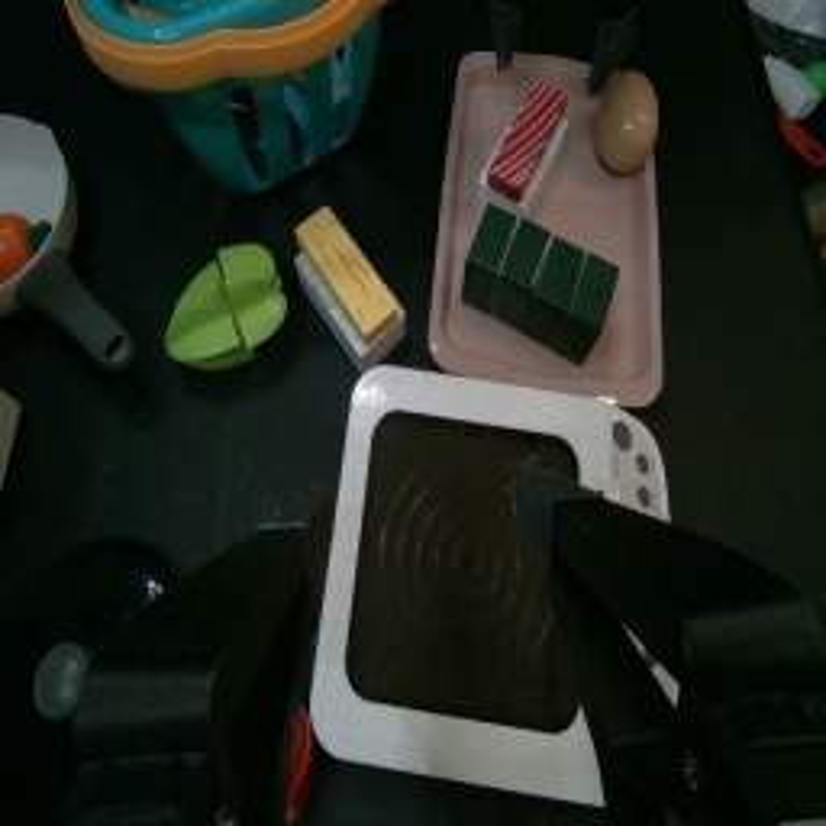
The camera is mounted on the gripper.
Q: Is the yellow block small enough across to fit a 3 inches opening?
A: Yes
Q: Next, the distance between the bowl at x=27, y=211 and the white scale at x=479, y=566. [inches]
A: 15
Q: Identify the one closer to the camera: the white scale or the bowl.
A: white scale
